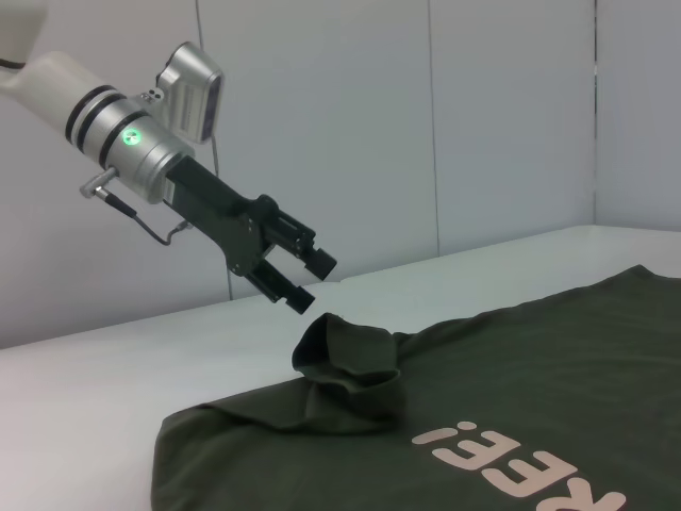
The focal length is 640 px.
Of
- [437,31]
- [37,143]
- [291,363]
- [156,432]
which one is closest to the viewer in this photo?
[156,432]

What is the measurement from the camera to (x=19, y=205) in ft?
2.522

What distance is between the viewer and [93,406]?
0.556m

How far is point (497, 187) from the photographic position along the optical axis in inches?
45.36

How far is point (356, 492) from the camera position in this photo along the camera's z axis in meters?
0.383

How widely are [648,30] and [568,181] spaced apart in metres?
0.290

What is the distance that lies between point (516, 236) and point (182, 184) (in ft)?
2.746

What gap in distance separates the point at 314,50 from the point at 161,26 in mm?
218

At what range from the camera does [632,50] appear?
116.0 centimetres

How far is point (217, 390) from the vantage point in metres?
0.569

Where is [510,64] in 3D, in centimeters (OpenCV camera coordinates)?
(28.3, -33.4, 112.4)

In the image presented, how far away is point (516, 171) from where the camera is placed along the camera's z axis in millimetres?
1169

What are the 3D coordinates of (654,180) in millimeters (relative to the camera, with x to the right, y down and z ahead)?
(550, -137, 1163)

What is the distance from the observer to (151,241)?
2.801ft

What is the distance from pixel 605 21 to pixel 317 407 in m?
1.024

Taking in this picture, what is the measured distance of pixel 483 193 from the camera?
3.735 feet

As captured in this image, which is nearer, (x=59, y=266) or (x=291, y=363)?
(x=291, y=363)

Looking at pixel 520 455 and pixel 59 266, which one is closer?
pixel 520 455

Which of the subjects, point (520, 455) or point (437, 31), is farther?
point (437, 31)

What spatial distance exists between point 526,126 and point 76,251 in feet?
2.570

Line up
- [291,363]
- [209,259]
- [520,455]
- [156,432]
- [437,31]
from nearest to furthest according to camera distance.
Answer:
1. [520,455]
2. [156,432]
3. [291,363]
4. [209,259]
5. [437,31]

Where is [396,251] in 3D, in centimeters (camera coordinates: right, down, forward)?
(8.2, -0.9, 106.2)

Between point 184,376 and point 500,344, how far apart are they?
0.302 metres
